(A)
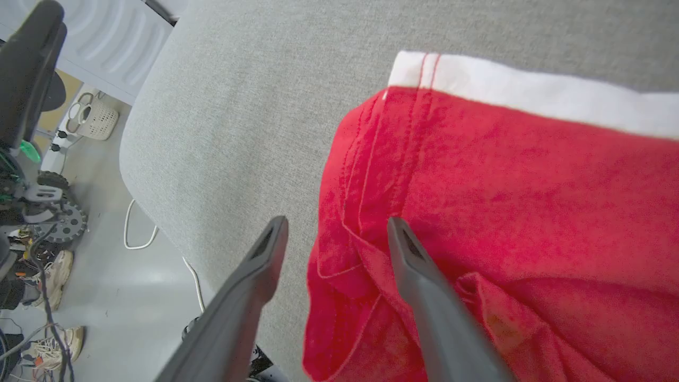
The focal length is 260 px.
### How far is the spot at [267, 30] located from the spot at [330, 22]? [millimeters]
It comes to 76 mm.

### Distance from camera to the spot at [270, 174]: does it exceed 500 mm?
no

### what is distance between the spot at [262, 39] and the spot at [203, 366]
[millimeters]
Roughly 260 mm.

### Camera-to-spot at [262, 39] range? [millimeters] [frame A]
Maybe 240 mm.

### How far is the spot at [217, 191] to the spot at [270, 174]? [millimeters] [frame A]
They're about 67 mm apart.

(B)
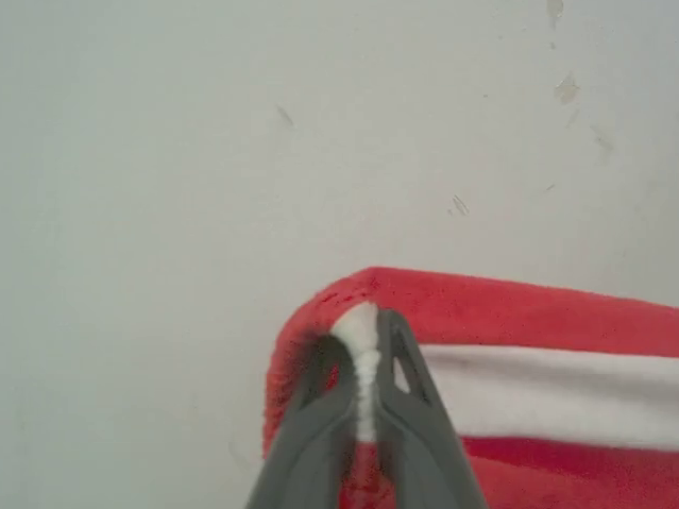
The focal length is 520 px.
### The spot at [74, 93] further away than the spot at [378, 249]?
no

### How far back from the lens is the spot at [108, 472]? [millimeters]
That's 352 mm.

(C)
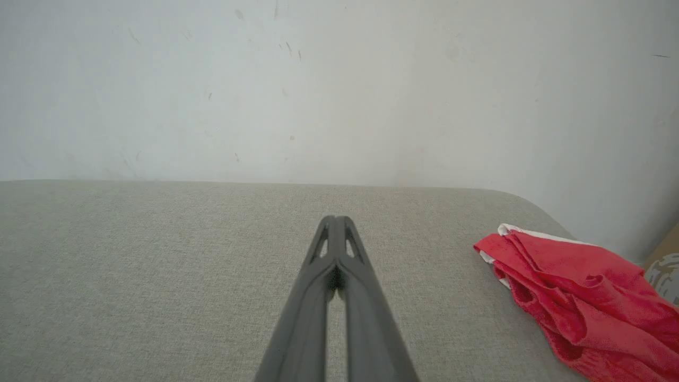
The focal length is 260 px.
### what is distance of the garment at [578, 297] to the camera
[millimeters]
The camera is 209 mm from the garment at [578, 297].

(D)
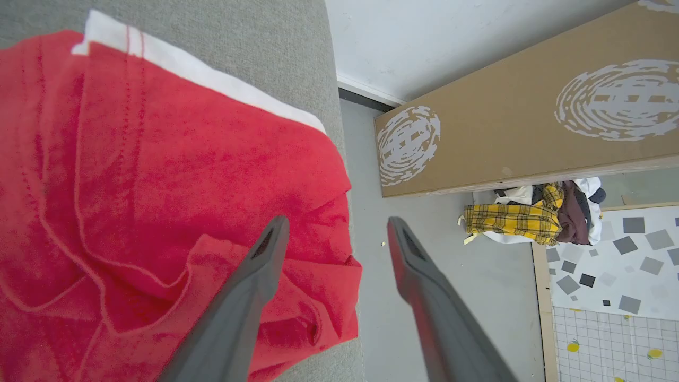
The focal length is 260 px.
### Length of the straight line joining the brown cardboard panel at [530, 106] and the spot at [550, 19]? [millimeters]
Just about 176 mm.

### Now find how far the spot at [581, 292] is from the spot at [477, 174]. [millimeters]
1320 mm or so.

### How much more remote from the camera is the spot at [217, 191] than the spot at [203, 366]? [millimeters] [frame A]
It's 174 mm deeper.

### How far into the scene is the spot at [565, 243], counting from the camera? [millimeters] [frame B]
Maybe 365 mm.

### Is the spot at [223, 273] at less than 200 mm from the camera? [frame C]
no

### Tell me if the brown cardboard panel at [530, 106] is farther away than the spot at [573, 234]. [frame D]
no

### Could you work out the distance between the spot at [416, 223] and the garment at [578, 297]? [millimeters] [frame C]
Roughly 172 mm.

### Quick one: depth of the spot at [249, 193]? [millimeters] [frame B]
The depth is 321 mm.

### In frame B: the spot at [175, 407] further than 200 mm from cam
yes

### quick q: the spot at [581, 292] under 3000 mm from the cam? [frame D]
yes

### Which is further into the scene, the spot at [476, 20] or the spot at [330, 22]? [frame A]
It would be the spot at [330, 22].

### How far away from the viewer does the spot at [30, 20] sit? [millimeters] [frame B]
282 mm or so.

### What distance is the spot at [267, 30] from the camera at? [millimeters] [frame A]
It's about 239 mm away.

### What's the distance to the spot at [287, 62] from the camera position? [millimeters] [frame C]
Depth: 476 mm.

